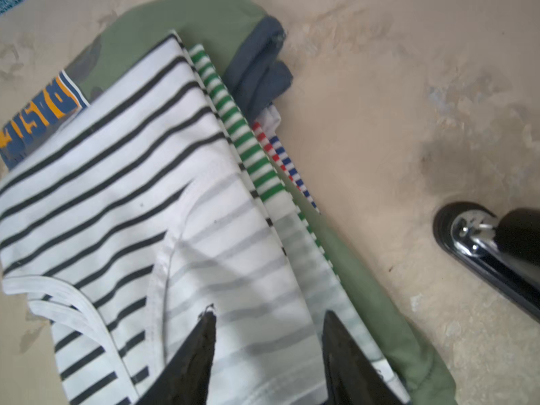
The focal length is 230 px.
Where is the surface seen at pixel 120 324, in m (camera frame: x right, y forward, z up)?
(-0.098, 0.148, -0.074)

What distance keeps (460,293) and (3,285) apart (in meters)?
0.332

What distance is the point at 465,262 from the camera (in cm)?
15.5

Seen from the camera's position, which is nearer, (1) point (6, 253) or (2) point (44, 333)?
(1) point (6, 253)

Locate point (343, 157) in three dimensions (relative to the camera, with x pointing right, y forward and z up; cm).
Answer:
(5.8, 18.2, 3.3)

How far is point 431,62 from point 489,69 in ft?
0.130

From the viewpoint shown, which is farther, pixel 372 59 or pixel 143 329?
pixel 372 59

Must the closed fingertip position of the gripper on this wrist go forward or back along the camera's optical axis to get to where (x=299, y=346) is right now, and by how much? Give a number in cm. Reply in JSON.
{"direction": "forward", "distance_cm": 2.6}

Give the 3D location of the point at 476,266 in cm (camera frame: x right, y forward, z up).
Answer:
(13.9, 15.4, -4.0)

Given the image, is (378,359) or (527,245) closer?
(527,245)

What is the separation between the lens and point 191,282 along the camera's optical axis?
0.139m

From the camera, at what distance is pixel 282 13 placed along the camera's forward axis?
0.652ft

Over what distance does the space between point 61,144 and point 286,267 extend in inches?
7.46

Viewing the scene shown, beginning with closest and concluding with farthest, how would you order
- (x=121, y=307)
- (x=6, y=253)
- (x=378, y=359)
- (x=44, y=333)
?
(x=378, y=359) → (x=121, y=307) → (x=6, y=253) → (x=44, y=333)

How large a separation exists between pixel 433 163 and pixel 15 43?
1.447ft

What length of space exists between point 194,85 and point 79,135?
0.099m

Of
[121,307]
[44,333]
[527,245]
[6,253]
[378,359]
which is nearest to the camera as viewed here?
[527,245]

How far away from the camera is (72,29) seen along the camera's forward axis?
241 millimetres

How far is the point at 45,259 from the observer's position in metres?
0.168

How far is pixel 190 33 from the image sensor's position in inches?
6.82

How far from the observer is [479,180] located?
165mm

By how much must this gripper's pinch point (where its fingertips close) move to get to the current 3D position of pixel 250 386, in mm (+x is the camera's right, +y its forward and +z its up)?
(-10, 22, -38)

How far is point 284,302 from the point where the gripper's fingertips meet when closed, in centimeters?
3.5

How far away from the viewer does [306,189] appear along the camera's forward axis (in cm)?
18.0

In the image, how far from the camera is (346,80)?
18.7 centimetres

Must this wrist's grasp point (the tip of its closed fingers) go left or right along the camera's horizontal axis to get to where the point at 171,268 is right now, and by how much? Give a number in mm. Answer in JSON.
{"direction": "left", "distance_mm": 63}

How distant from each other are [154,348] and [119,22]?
0.232m
